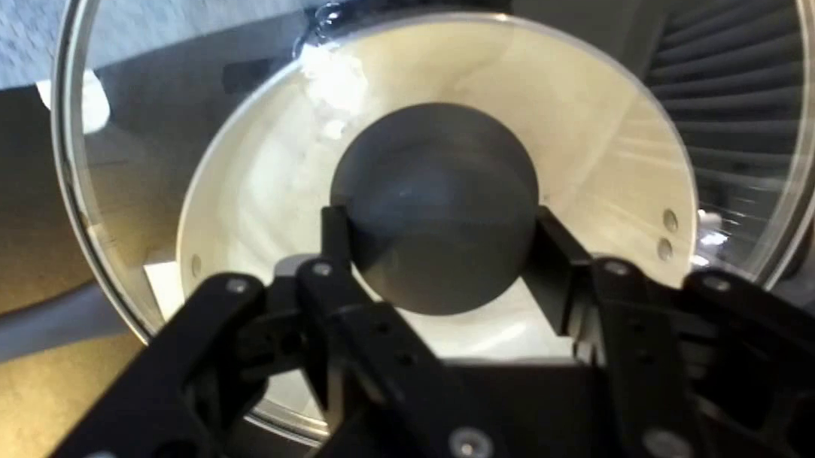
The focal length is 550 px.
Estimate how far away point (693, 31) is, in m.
0.29
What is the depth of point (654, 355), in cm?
8.9
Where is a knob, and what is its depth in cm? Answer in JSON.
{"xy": [434, 194], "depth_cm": 15.0}
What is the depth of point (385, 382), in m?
0.08
